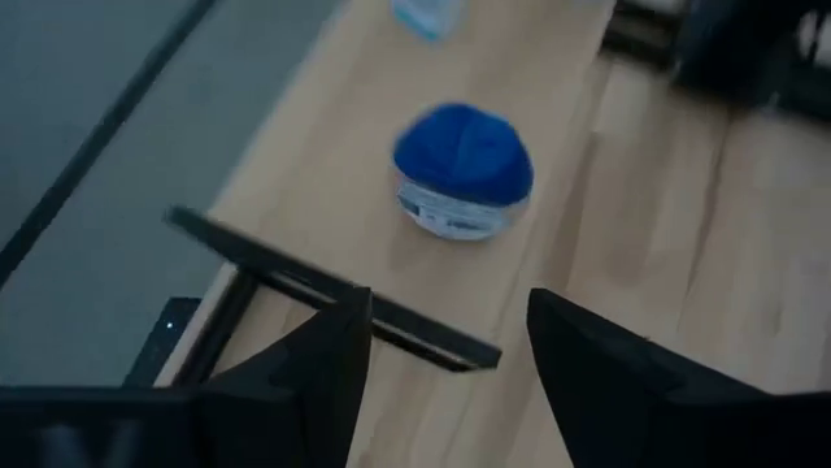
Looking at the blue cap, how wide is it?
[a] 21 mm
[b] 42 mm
[b]
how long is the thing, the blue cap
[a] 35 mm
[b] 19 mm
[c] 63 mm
[c]
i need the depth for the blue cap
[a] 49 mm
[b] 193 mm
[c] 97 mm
[b]
